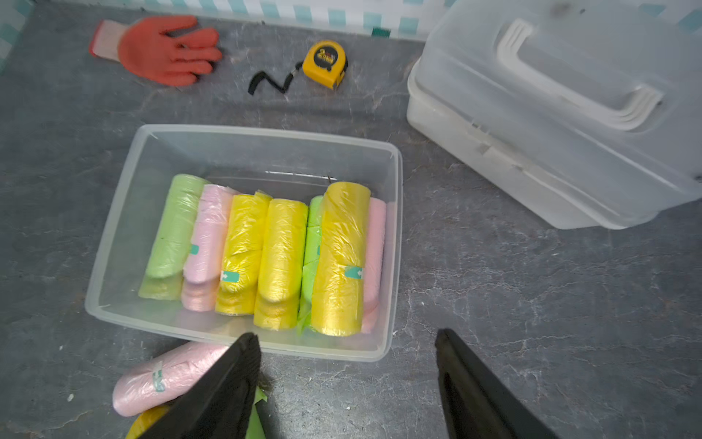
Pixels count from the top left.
Looking from the gripper camera, is the yellow roll at (337, 290) or the tape measure at (325, 64) the one closer to the fingertips?
yellow roll
Thinking about the box at (289, 163), would the yellow roll at (337, 290) need to go farther away from the camera or closer to the camera to end up in the same spot?
farther
As seen in the picture, which way should the gripper move horizontally to close the gap between itself and the box at (289, 163)?
left
In terms of the image's left and right, which way does the green roll at (162, 284) go to reach the box at (289, 163)?
right
To be placed on the box at (289, 163), does the tape measure at (325, 64) have to go down or up in the frame?
down
